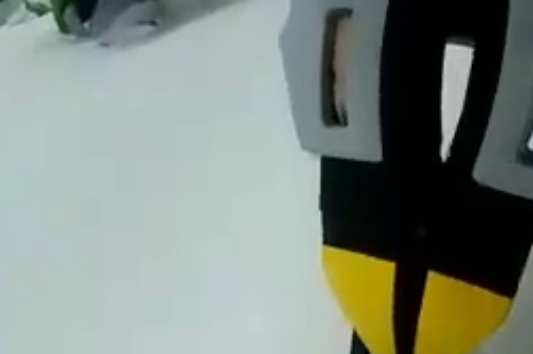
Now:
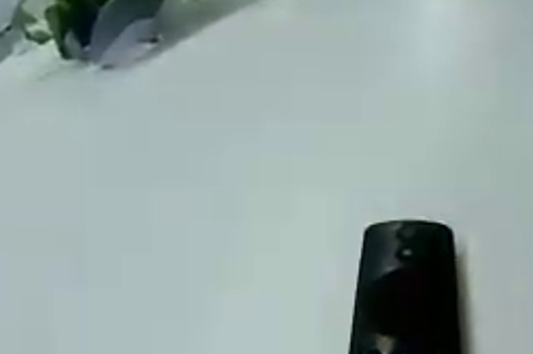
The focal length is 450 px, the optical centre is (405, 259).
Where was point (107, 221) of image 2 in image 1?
[100, 200]
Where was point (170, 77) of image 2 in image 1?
[169, 62]
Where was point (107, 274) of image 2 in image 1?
[98, 253]
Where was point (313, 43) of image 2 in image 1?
hidden
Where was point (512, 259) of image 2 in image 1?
hidden
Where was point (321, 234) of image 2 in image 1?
[320, 230]
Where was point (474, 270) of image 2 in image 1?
hidden
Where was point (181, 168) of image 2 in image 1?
[178, 153]
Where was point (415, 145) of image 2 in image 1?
hidden
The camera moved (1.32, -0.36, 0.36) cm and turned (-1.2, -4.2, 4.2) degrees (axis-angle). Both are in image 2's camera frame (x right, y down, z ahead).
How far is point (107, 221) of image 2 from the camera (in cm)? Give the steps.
In image 1: (100, 200)
Lens distortion: too large to triangulate
Depth ~ 21.5 cm
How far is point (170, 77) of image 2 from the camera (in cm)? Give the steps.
In image 1: (169, 62)
Lens distortion: too large to triangulate
Depth ~ 35.6 cm
